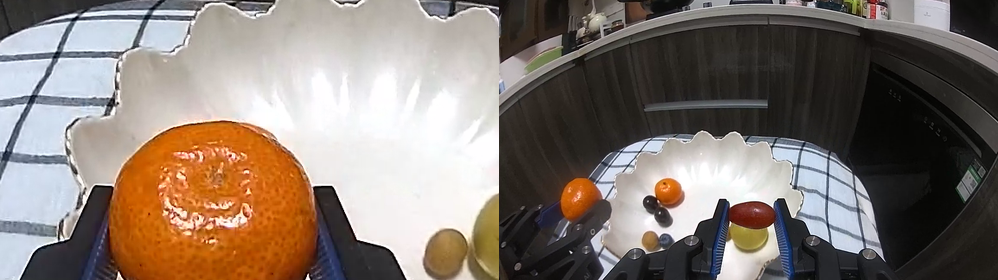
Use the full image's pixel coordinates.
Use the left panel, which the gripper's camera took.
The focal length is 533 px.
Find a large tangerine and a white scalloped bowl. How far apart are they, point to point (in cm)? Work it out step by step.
Large tangerine: at (213, 221), depth ≈ 9.2 cm
White scalloped bowl: at (391, 99), depth ≈ 32.6 cm
Gap in the image plane ≈ 11.4 cm
Depth gap = 32.6 - 9.2 = 23.4 cm
Straight-line distance = √(gap in the image plane² + depth gap²) = √(11.4² + 23.4²) = 26.0 cm
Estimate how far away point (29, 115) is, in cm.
35.2
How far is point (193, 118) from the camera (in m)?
0.311
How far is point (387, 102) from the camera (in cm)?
32.6
